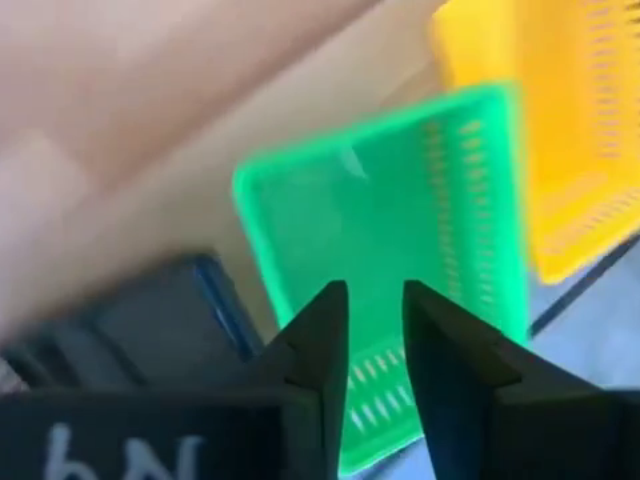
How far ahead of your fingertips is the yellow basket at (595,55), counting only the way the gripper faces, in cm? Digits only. 18.3
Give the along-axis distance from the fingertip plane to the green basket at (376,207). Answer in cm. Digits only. 14.2
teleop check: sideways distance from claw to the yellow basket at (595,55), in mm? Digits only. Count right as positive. +151
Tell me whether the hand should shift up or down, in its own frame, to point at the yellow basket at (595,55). up
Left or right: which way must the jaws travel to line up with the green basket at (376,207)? right
